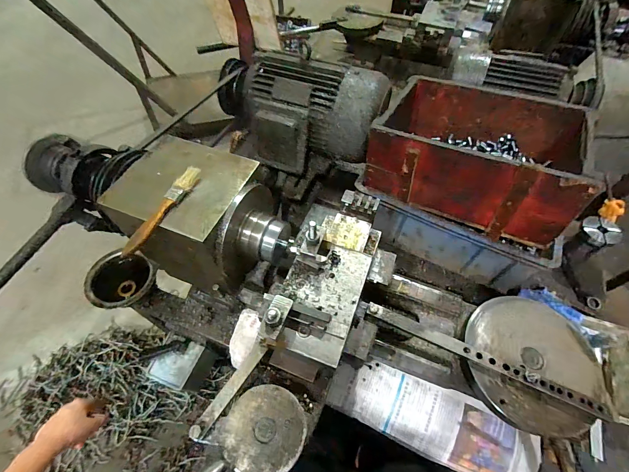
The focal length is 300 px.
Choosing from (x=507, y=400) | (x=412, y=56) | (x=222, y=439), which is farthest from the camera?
(x=412, y=56)

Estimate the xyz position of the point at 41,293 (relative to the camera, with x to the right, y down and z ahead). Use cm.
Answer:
(-125.0, 26.1, 139.0)

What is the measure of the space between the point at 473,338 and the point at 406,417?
7.06 inches

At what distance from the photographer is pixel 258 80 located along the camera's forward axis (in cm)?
65.7

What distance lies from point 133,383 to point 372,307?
1.082m

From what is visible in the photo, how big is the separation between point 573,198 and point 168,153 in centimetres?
62.5

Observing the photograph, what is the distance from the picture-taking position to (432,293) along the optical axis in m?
0.527

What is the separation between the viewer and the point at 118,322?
1.334 m

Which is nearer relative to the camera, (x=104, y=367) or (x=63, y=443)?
(x=63, y=443)

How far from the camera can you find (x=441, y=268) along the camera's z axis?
70.7cm

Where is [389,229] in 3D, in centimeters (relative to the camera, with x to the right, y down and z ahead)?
(17.2, -1.5, 69.0)

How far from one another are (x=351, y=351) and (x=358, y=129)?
42.2 cm

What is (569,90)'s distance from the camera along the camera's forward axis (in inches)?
28.20

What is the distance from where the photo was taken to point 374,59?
1.280m

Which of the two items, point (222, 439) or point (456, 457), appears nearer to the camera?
point (222, 439)

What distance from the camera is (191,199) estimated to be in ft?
1.377

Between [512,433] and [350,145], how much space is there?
584mm

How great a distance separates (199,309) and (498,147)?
73.1 cm

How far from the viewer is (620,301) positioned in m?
1.360

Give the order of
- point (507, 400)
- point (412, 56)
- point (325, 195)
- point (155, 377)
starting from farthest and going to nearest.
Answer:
point (412, 56) > point (325, 195) > point (155, 377) > point (507, 400)

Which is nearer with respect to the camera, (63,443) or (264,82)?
(63,443)

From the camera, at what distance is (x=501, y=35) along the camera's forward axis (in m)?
0.955

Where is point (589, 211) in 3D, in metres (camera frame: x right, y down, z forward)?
(0.676, -0.059, 0.746)
